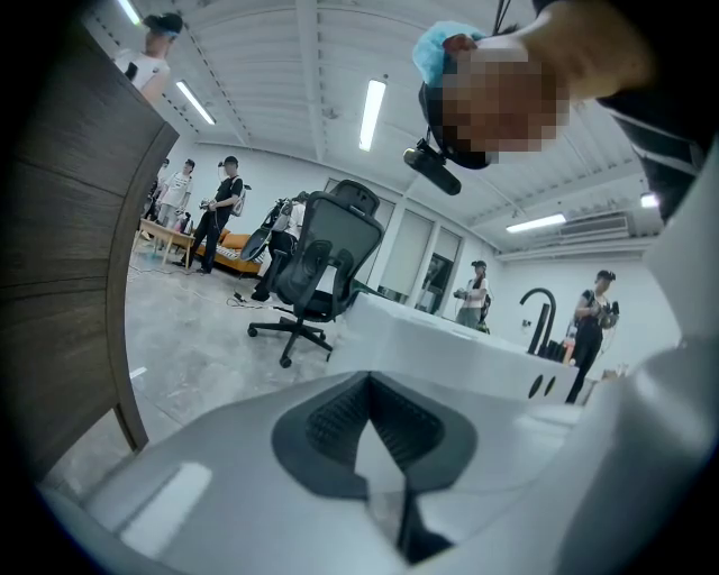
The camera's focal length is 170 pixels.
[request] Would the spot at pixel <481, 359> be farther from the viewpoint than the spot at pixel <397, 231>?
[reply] No.
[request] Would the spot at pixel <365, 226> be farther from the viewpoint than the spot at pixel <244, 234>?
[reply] No.
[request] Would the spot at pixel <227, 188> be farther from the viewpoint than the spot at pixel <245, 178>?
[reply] No.
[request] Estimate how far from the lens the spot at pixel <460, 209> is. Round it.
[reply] ~313 centimeters.
